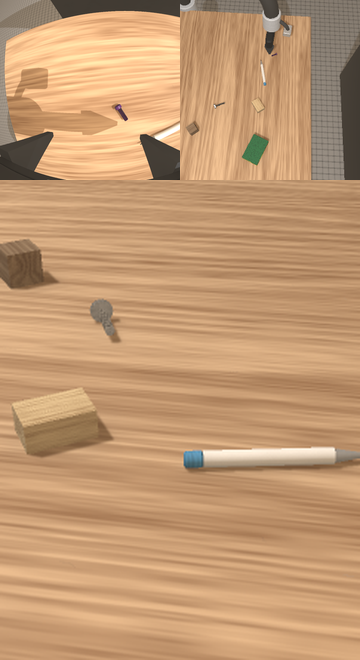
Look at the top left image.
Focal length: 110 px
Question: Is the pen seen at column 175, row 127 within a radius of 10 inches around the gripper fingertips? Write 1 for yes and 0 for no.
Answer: 1

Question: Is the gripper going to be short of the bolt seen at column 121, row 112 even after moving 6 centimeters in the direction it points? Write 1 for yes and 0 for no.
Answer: 0

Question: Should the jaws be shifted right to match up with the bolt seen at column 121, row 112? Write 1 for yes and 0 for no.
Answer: 1

